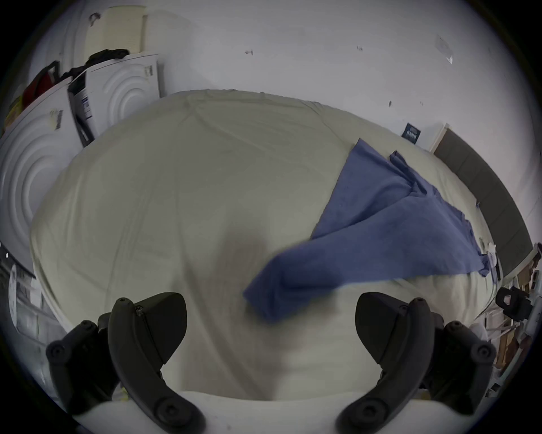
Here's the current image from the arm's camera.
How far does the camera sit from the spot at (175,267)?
14.4 cm
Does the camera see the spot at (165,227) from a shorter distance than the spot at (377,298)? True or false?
false
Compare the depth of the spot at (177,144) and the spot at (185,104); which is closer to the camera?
the spot at (177,144)
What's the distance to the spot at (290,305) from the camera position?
13.8 cm
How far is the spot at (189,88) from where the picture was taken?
78.3 cm
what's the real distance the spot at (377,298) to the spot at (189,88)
133.7 cm
